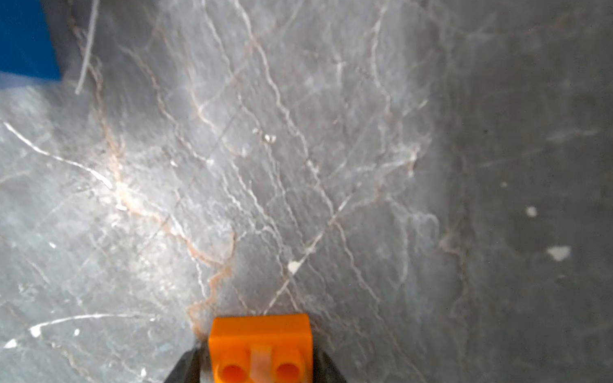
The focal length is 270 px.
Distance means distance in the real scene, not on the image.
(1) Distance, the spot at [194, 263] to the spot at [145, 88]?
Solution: Around 4.8 centimetres, point to point.
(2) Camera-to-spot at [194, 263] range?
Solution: The depth is 7.9 centimetres.
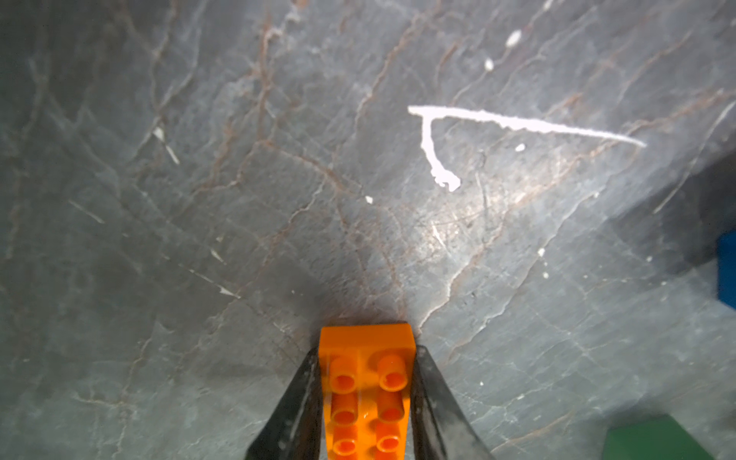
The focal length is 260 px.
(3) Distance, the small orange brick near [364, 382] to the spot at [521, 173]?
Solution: Around 7.8 centimetres, point to point.
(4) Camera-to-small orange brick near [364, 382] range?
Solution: The depth is 8.5 centimetres.
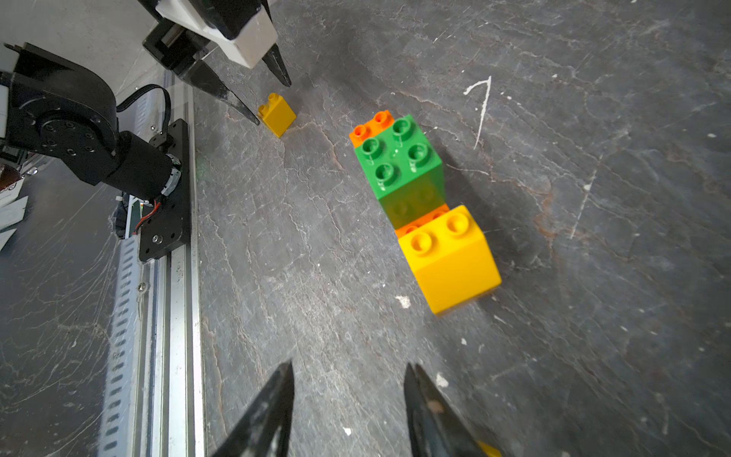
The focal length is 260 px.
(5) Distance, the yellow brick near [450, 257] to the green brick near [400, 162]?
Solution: Around 4.5 centimetres, point to point.
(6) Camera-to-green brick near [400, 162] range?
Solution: The depth is 11.7 centimetres.
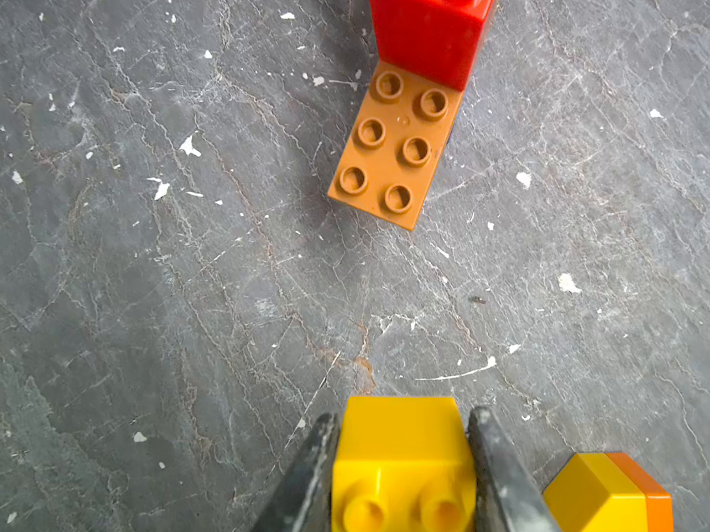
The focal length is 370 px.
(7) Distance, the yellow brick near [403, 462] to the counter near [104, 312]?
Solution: Around 17.6 centimetres, point to point.
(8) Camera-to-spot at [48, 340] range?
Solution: The depth is 20.5 centimetres.
